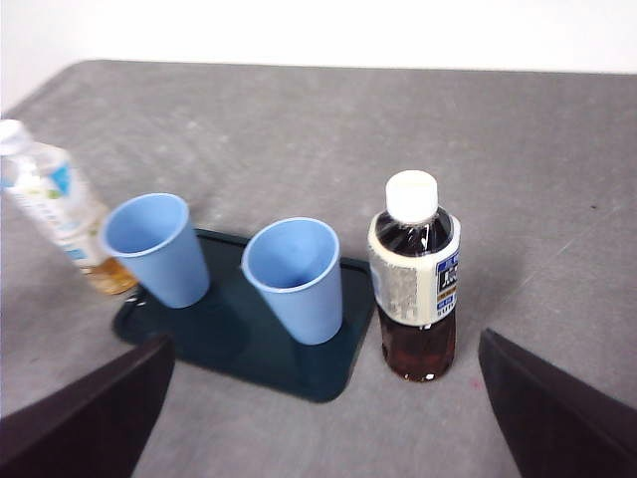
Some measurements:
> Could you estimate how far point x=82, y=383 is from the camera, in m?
0.09 metres
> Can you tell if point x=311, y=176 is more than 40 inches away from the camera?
No
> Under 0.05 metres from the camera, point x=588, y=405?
No
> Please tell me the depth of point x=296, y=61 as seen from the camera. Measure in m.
0.80 metres
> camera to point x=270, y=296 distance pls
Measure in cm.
36 centimetres
